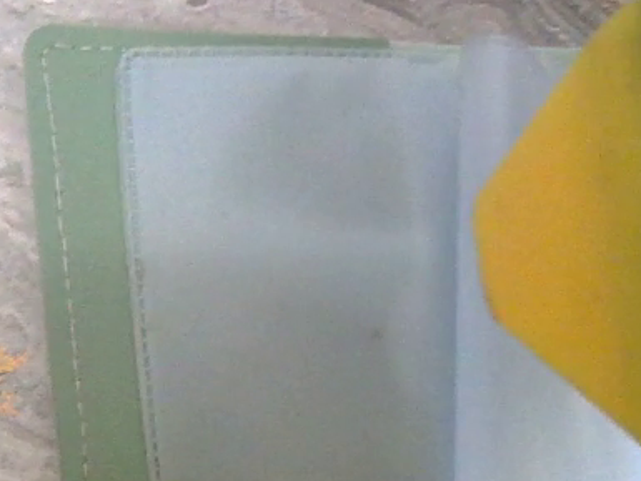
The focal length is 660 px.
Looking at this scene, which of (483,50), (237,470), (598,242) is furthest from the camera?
(483,50)

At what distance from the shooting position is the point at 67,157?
0.340ft

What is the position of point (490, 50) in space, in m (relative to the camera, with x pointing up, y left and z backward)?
(0.035, -0.032, -0.125)

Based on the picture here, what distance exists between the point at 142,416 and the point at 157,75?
0.179 ft

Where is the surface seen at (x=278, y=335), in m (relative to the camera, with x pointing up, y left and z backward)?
(-0.015, 0.007, -0.104)

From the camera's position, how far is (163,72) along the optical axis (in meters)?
0.109

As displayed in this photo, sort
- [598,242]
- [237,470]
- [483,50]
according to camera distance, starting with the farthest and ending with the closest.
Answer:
[483,50] → [237,470] → [598,242]

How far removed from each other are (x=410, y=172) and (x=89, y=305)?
0.057 meters

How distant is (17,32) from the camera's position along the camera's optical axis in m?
0.108

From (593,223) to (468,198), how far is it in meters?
0.062

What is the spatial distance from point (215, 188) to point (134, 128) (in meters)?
0.016

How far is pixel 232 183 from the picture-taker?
0.107 meters

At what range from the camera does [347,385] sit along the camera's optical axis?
0.105 m

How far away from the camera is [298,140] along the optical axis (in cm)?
11.0

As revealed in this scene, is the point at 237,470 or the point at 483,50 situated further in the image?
the point at 483,50

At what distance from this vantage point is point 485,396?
0.108 meters

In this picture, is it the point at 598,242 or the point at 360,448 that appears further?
the point at 360,448

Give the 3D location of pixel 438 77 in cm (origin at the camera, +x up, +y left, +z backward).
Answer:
(2.9, -2.1, -12.0)

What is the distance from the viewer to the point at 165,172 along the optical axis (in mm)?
105

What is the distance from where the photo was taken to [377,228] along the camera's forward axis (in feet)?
0.361
